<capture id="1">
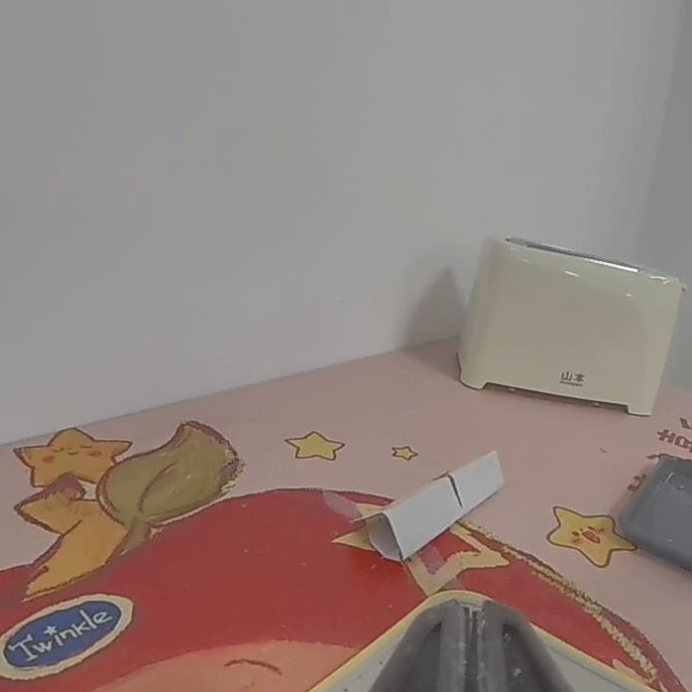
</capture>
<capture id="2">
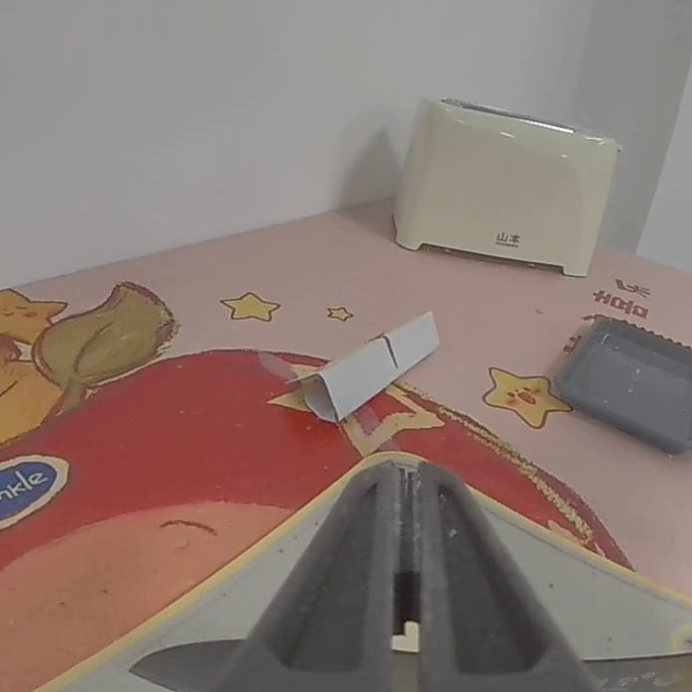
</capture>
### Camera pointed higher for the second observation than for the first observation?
no

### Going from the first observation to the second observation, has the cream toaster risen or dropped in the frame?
risen

